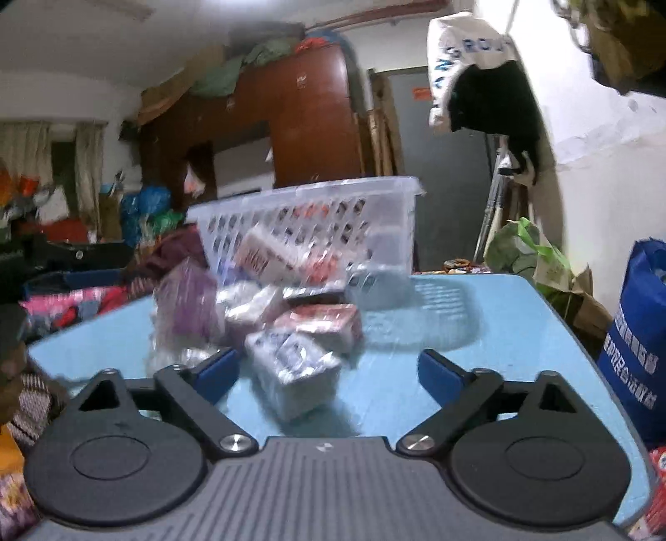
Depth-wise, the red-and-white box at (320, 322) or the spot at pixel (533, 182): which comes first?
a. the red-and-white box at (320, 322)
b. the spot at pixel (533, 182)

a.

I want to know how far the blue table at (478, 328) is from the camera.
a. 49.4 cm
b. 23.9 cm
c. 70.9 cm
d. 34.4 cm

b.

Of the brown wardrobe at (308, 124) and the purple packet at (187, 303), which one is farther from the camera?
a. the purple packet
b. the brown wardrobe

b.

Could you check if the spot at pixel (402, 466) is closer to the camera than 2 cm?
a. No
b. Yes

a.

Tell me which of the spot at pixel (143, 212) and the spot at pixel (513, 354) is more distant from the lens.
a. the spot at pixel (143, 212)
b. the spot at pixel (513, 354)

a.

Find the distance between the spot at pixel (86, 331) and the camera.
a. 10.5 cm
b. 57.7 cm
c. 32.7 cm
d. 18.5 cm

c.

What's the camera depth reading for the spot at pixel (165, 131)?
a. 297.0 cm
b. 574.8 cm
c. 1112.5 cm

a.

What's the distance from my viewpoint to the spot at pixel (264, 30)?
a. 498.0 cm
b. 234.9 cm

b.

